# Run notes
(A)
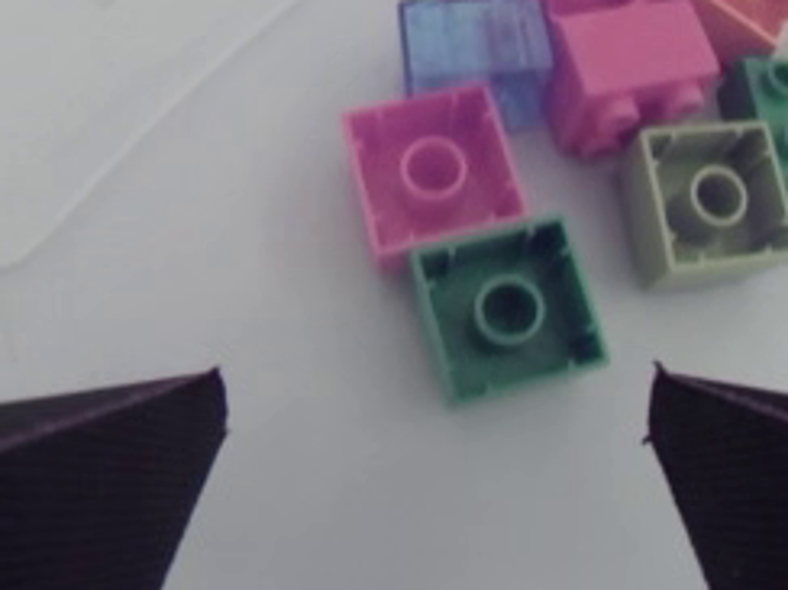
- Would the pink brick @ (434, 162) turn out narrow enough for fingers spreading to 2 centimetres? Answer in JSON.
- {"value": false}
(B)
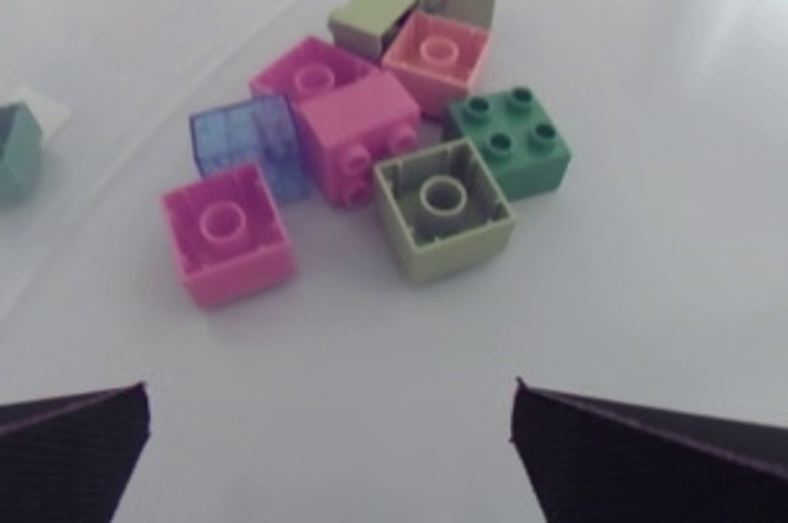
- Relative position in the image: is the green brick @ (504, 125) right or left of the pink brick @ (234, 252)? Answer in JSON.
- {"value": "right"}
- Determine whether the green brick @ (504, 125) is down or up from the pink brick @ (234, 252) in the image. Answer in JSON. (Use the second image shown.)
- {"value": "up"}
